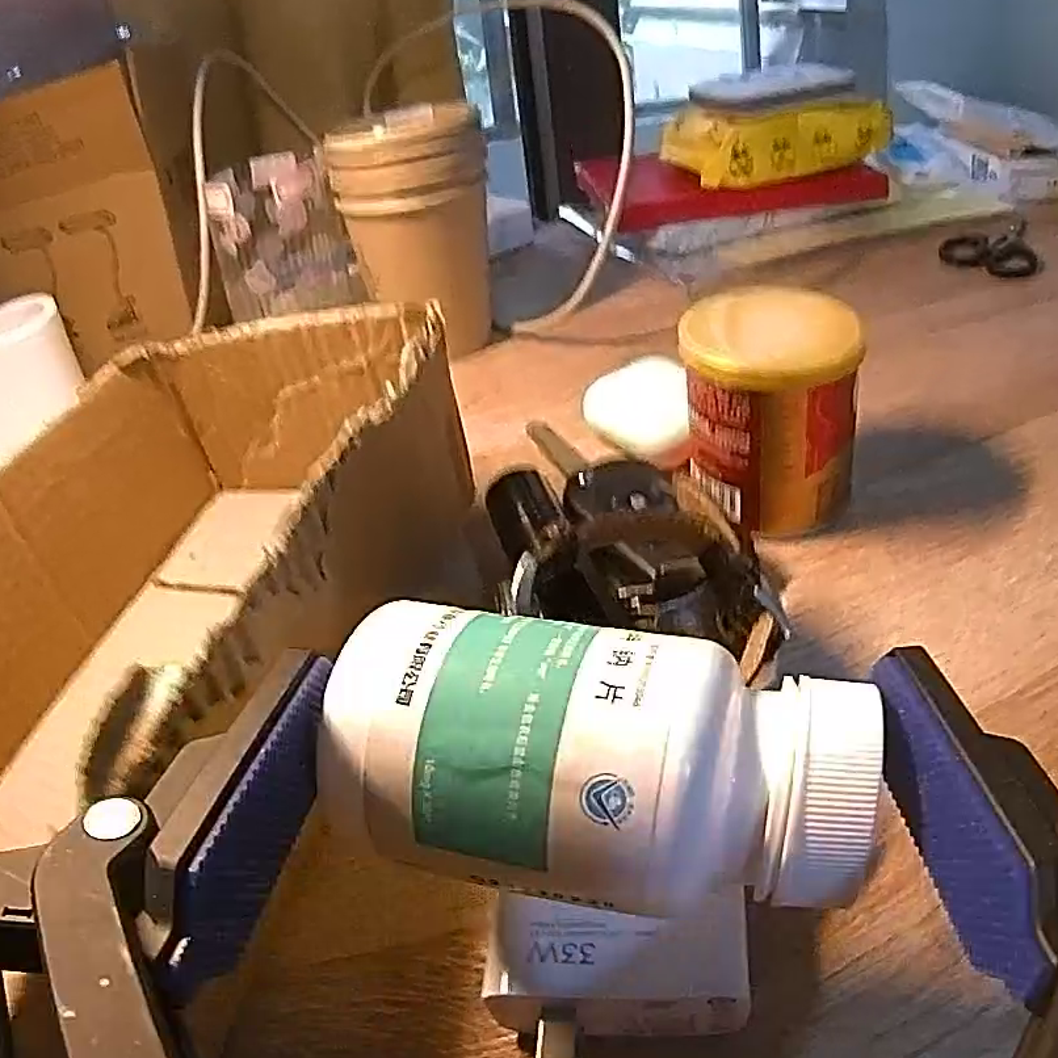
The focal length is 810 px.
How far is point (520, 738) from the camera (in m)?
0.10
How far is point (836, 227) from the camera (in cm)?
46.6
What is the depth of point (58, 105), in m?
0.27
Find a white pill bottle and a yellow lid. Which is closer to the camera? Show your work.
White pill bottle: at (611, 769), depth ≈ 9.2 cm
Yellow lid: at (748, 338), depth ≈ 23.2 cm
Comparison: 9.2 < 23.2
Closer to the camera: white pill bottle
